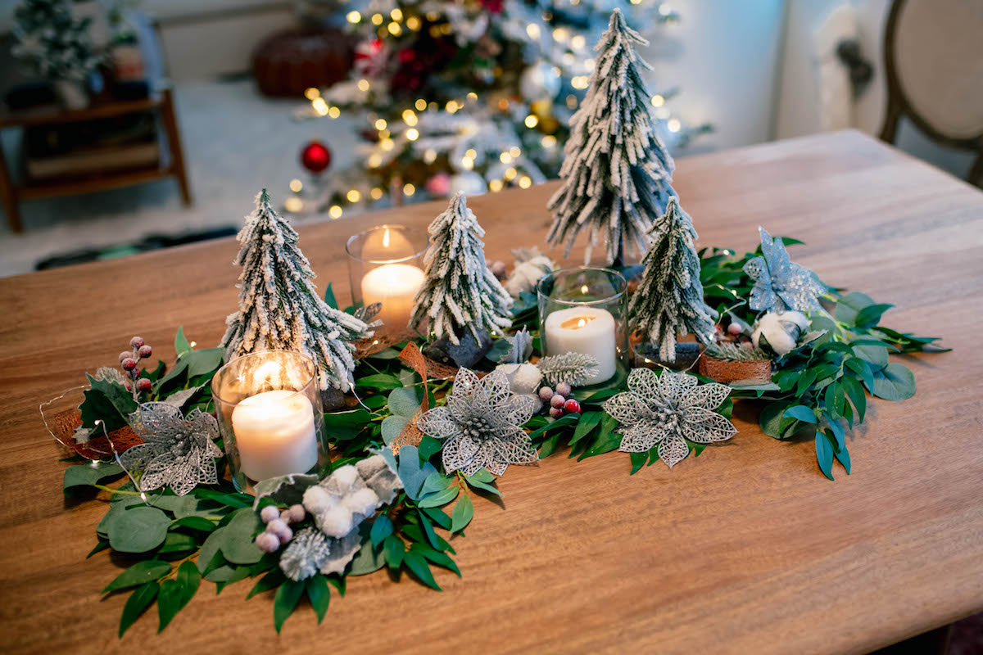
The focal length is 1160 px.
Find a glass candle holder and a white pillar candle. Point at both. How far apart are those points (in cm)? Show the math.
Glass candle holder: pixel (269, 415), depth: about 100.4 cm
White pillar candle: pixel (275, 434), depth: about 99.7 cm
Difference across the image: about 1.7 cm
Depth difference = 100.4 - 99.7 = 0.7 cm
Straight-line distance = sqrt(difference across the image^2 + depth difference^2) = sqrt(1.7^2 + 0.7^2) = 1.8 cm
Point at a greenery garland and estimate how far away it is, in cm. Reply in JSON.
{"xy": [428, 492], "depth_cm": 103.4}
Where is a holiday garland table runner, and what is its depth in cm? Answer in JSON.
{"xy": [437, 451], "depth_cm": 107.4}
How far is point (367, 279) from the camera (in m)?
1.20
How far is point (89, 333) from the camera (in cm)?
129.5
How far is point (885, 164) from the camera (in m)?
1.58
